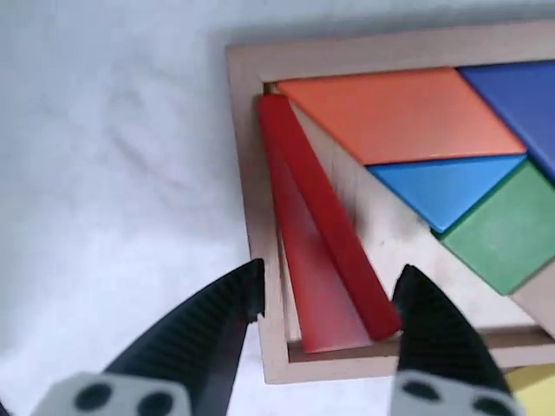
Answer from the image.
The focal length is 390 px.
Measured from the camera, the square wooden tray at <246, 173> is 12.5cm away.
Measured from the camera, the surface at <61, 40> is 11.2cm away.
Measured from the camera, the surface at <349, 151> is 12.3cm away.
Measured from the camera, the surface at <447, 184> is 12.6cm away.
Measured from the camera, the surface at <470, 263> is 13.6cm away.
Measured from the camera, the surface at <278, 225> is 13.4cm away.
